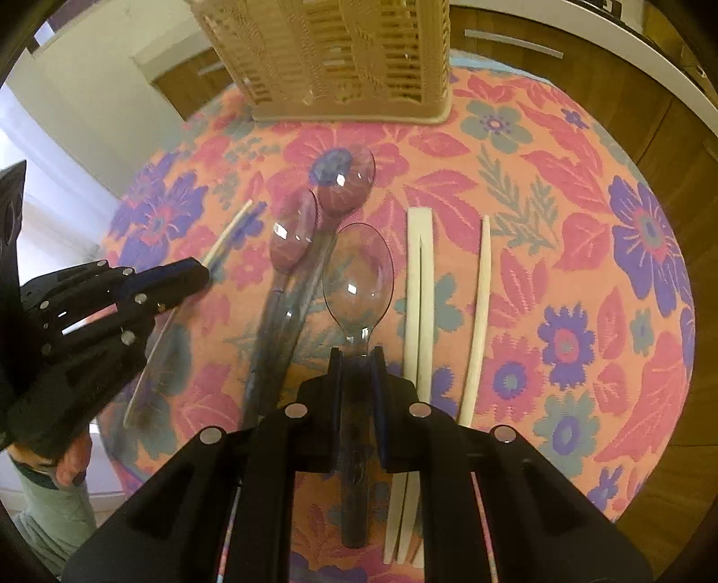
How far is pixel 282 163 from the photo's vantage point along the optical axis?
0.19 meters

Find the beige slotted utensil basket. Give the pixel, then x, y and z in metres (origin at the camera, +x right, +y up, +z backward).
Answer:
(340, 58), at (-0.012, 0.161, -0.140)

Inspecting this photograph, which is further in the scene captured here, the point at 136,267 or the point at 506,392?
the point at 136,267

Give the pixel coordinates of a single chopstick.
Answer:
(478,314)

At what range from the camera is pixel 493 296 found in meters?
0.13

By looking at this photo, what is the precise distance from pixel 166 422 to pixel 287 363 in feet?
0.36

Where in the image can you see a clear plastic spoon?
(359, 273)

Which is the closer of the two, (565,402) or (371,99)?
(565,402)

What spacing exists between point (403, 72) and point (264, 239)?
0.15 metres

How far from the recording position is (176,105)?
0.43m

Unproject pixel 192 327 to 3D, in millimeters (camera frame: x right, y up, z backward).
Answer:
(-110, -24, -160)

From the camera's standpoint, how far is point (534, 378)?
0.372ft

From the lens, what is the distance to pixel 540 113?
0.547 ft

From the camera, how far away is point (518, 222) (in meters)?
0.14

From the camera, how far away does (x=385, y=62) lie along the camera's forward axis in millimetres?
136

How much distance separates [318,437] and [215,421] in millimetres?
109

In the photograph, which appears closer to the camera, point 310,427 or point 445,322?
point 310,427

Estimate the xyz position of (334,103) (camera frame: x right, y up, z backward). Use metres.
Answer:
(-0.018, 0.151, -0.183)

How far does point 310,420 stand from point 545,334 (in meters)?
0.12

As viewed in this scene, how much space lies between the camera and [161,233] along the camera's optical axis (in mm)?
199
